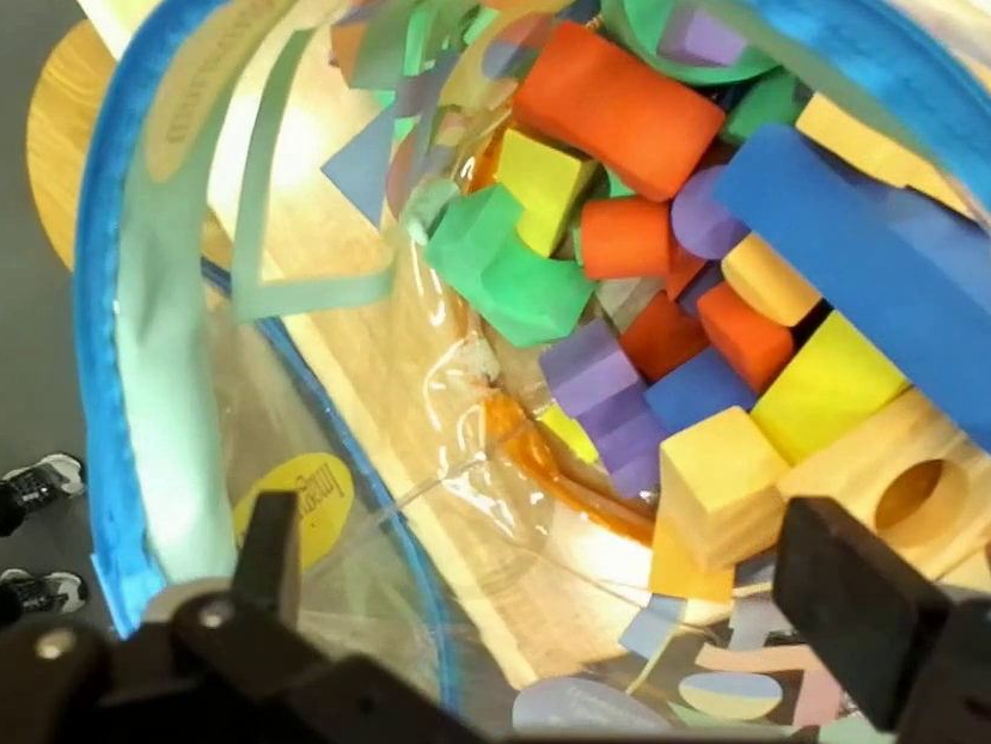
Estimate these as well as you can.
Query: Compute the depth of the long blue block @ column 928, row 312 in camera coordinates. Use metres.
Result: Approximately 0.286 m.
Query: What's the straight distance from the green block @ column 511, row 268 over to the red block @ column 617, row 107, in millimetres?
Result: My estimate is 105 mm.
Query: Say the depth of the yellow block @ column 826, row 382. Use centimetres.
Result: It's roughly 33.7 cm from the lens.
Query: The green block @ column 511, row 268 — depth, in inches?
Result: It's roughly 17.1 in from the lens.
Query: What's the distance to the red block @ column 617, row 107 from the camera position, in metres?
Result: Approximately 0.344 m.
